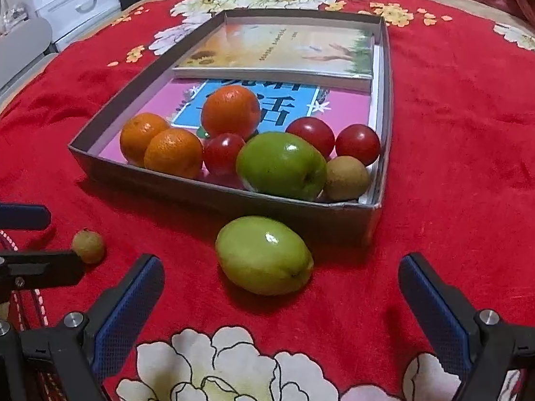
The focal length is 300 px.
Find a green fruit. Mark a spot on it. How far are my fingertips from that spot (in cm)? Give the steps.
Where the fingertips would meet: pixel (285, 252), depth ≈ 12.9 cm
Green fruit: pixel (264, 254), depth ≈ 13.1 cm
Forward = object depth - fingertip depth = 13.1 - 12.9 = 0.2 cm
Right of the fingertips ≈ -1.0 cm
Down from the fingertips ≈ 0.2 cm
Total distance = √(forward² + right² + down²) = √(0.2² + (-1.0)² + 0.2²) = 1.0 cm
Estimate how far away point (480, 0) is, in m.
0.52
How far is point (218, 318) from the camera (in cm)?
13.5
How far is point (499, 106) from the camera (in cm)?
21.5
